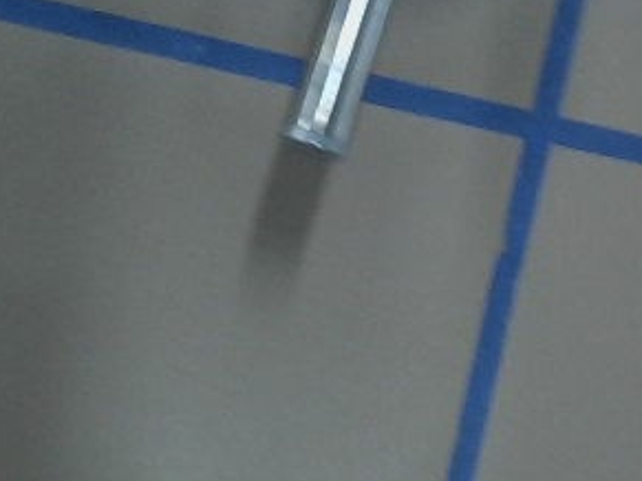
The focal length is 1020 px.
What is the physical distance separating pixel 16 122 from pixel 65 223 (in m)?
0.035

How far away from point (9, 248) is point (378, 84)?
0.425 ft

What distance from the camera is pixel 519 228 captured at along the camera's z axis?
1.127ft

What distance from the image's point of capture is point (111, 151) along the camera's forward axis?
1.075ft

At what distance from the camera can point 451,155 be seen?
1.115 ft

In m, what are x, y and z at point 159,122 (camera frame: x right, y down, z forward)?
(-0.052, -0.038, 0.329)

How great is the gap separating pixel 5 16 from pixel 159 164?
2.61 inches

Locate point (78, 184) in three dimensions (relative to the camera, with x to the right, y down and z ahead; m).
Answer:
(-0.077, -0.018, 0.327)

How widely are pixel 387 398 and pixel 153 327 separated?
0.081 m

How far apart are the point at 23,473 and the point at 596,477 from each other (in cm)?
19.1

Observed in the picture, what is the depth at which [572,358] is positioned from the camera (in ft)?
1.139

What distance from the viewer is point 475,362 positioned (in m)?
0.344

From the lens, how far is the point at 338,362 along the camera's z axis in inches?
13.33

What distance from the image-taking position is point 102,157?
328 mm

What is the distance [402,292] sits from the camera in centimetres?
34.0

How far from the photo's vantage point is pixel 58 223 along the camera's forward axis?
1.073 ft

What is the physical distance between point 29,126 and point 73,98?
16mm

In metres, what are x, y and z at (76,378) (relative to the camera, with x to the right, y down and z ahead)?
(-0.078, 0.044, 0.330)
